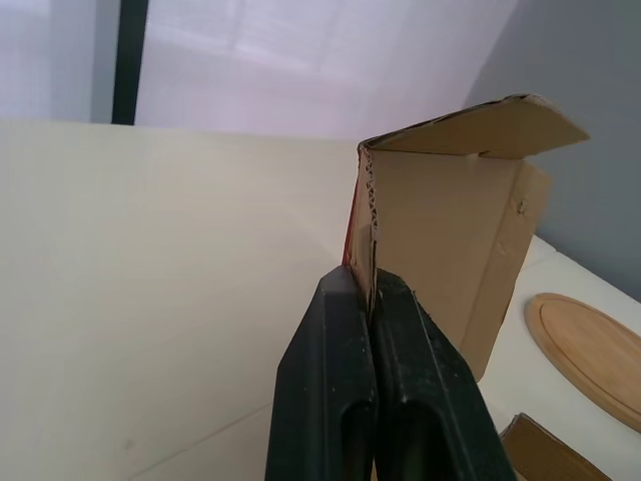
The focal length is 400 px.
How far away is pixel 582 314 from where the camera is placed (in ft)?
1.579

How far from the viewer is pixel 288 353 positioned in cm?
6.6

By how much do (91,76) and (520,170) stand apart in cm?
61.6

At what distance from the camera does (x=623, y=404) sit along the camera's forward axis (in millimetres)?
361

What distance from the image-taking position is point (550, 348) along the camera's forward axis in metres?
0.401

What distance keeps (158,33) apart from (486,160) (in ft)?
1.945

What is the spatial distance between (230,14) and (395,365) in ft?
2.323

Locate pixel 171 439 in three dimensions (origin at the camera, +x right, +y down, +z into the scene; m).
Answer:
(-0.084, 0.110, 0.213)

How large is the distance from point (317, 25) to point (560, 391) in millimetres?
693

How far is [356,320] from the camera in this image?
0.068m

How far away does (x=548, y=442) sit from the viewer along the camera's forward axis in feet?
0.741

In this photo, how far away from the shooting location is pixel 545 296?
49.2 centimetres

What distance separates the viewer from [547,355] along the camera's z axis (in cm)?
39.9

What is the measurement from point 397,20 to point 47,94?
0.643 meters

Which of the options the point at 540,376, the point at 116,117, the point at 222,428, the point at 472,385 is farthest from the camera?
the point at 116,117

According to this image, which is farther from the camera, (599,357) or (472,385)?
(599,357)

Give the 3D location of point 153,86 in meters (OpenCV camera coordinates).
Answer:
(-0.278, -0.248, 0.637)

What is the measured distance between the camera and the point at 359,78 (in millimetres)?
836

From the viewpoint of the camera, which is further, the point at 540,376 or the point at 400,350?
the point at 540,376

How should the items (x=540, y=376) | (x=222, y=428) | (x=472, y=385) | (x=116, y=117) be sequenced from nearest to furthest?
1. (x=472, y=385)
2. (x=222, y=428)
3. (x=540, y=376)
4. (x=116, y=117)

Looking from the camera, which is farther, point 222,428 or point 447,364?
point 222,428

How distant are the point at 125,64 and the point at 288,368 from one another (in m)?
0.657

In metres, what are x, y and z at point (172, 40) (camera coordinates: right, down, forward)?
(-0.238, -0.311, 0.613)
